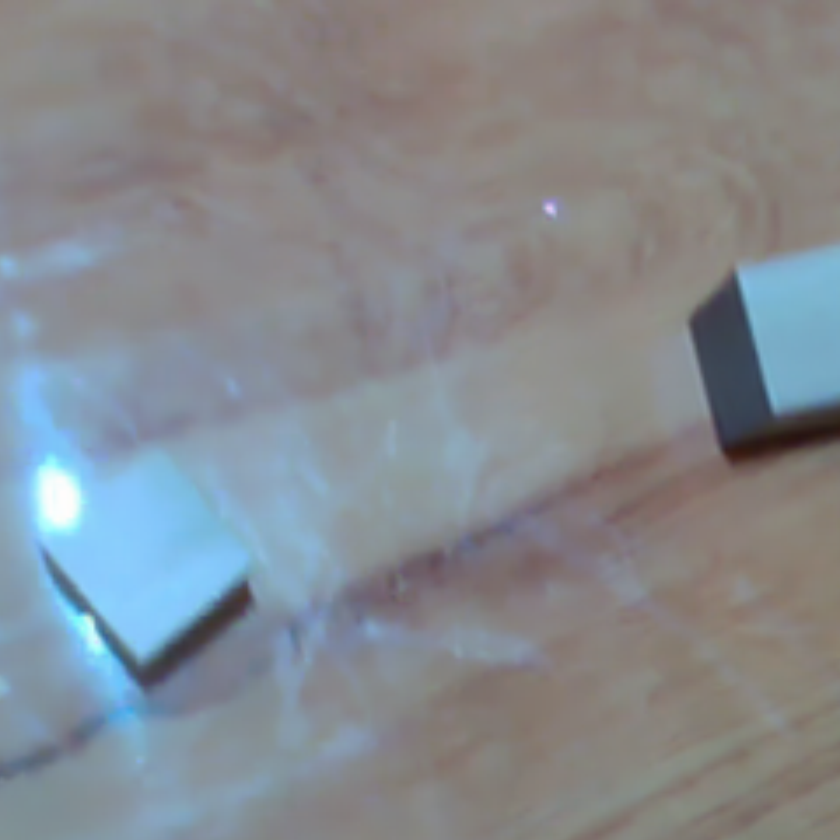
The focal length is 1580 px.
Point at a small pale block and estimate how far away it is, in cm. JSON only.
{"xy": [803, 334], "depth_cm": 30.7}
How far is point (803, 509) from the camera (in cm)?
33.4
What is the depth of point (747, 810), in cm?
32.9
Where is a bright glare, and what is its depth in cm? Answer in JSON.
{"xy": [57, 484], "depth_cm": 33.0}
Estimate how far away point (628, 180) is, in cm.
33.9
